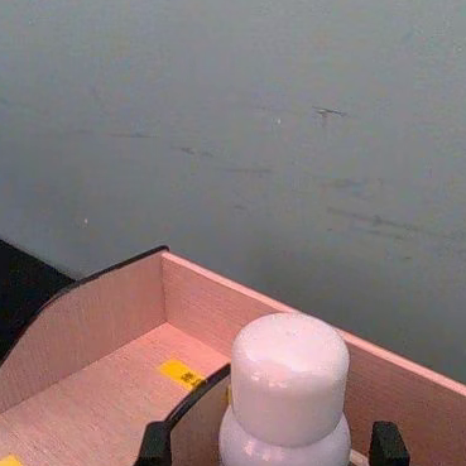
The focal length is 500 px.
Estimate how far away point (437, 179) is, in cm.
27.0
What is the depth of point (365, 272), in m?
0.324
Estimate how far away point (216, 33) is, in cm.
31.9
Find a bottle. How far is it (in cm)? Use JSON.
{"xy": [283, 440], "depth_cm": 14.6}
